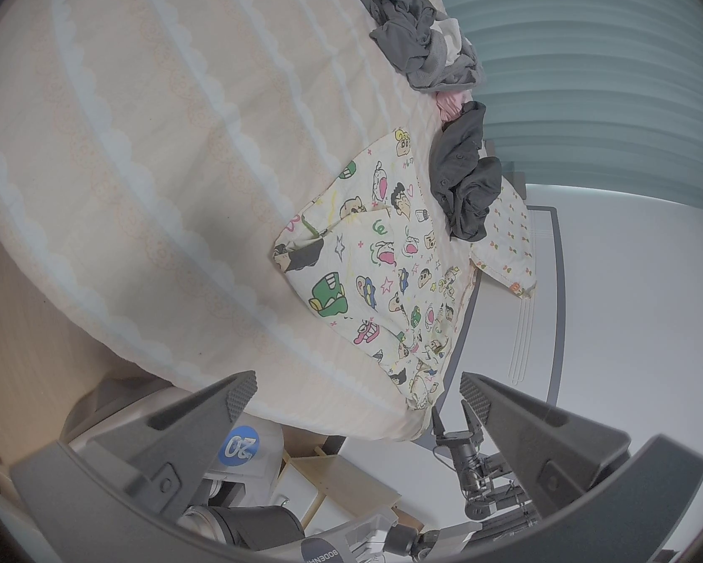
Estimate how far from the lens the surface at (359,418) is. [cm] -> 34.4 cm
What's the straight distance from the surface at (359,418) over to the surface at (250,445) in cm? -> 24.5 cm
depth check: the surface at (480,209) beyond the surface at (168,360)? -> yes
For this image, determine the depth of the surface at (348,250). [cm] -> 23.4 cm
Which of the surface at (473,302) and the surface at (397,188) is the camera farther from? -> the surface at (473,302)
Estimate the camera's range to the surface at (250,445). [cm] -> 36.6 cm
